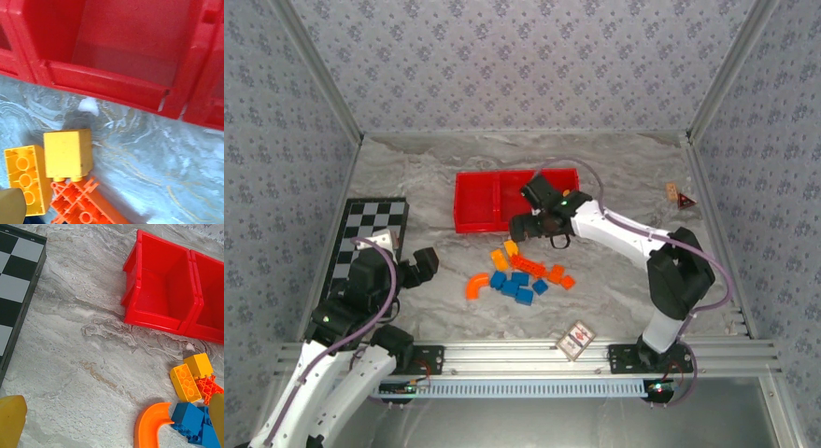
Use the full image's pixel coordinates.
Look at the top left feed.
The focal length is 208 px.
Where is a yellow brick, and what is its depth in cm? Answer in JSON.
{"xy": [67, 152], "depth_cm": 17.1}
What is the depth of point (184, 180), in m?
0.187
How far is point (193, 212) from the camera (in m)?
0.186
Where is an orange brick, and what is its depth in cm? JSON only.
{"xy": [96, 212], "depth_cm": 18.0}
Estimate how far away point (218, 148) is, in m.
0.182
